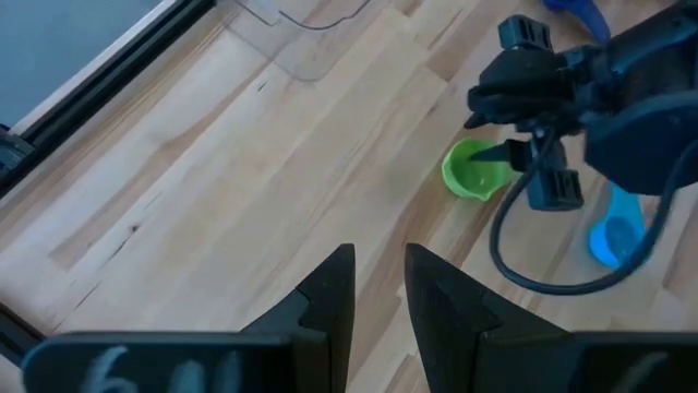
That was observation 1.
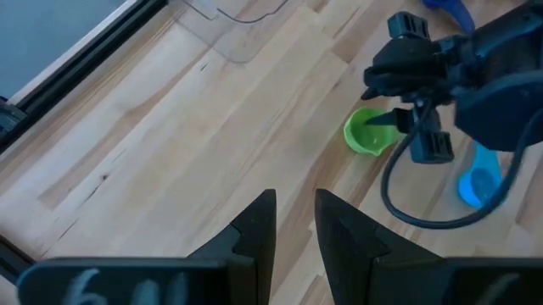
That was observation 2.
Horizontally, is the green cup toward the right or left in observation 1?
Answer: Right.
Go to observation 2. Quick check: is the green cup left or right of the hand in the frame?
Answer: Right.
